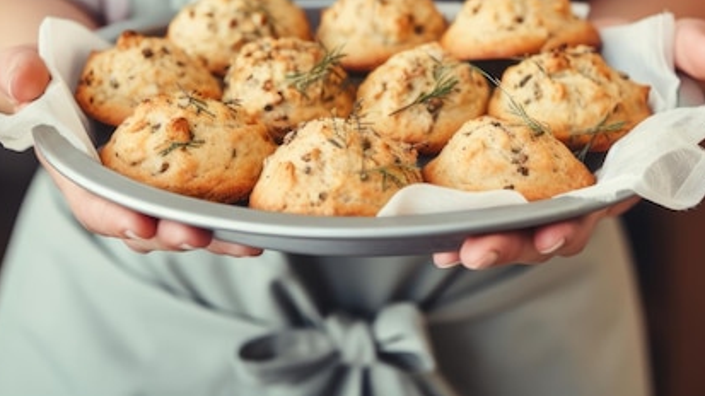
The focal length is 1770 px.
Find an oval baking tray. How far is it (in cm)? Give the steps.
Location: (304, 224)
Opposite edges: (38, 147), (622, 198)
Size in pixels = √((622 − 38)² + (198 − 147)²) = 586 px
True size ≈ 26.1 cm
Depth = focal length × true size ÷ size in pixels = 1770 × 26.1 ÷ 586 = 78.8 cm
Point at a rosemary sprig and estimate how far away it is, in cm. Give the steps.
Location: (516, 106)
Opposite edges: (478, 67), (541, 133)
Size in pixels = √((541 − 478)² + (133 − 67)²) = 91 px
True size ≈ 4.7 cm
Depth = focal length × true size ÷ size in pixels = 1770 × 4.7 ÷ 91 = 91.4 cm
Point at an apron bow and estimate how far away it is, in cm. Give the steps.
Location: (340, 347)
Opposite edges: (239, 361), (427, 335)
Size in pixels = √((427 − 239)² + (361 − 335)²) = 190 px
True size ≈ 10.5 cm
Depth = focal length × true size ÷ size in pixels = 1770 × 10.5 ÷ 190 = 97.8 cm
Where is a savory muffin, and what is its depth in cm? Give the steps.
Location: (190, 147)
Opposite edges: (110, 139), (267, 156)
Size in pixels = √((267 − 110)² + (156 − 139)²) = 158 px
True size ≈ 7.9 cm
Depth = focal length × true size ÷ size in pixels = 1770 × 7.9 ÷ 158 = 88.5 cm
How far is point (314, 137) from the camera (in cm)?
88.9
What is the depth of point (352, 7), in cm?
102.1
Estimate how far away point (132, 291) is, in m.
1.010
